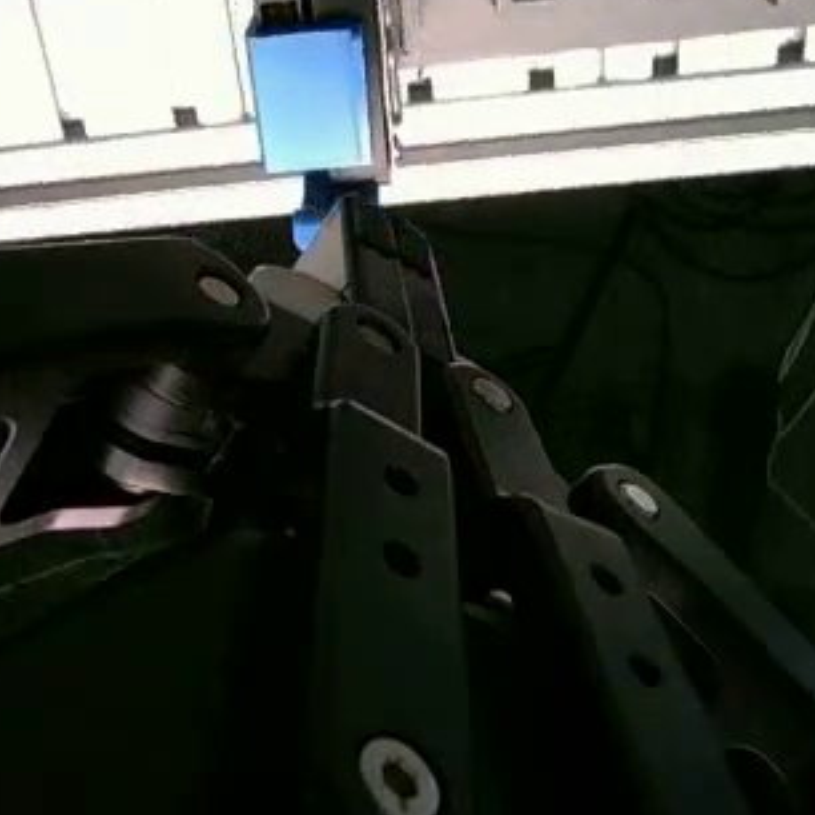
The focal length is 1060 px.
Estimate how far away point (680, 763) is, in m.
0.077
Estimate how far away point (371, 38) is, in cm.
18.7
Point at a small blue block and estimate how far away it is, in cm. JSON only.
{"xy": [307, 73], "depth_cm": 18.8}
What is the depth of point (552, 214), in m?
1.289
